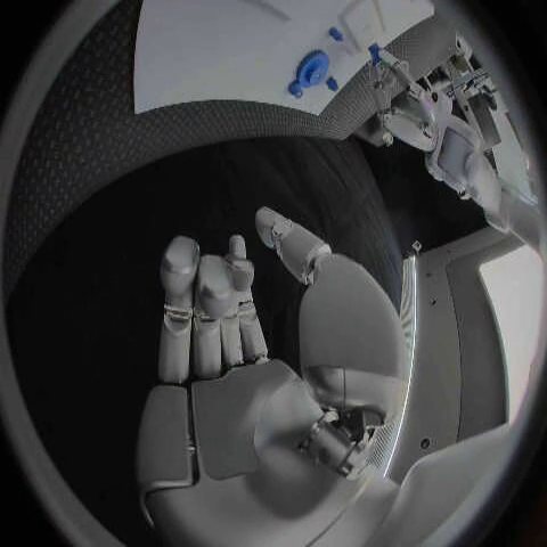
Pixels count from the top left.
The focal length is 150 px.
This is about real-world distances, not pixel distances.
The segment joining the point at (302,125) and the point at (285,116) has a length of 96 millimeters.
The z-distance from the camera to the point at (285,116) is 259 millimeters.
The point at (243,112) sits 192 millimeters from the camera.
Between the point at (243,112) and the point at (215,124), the distance is 48 millimeters.
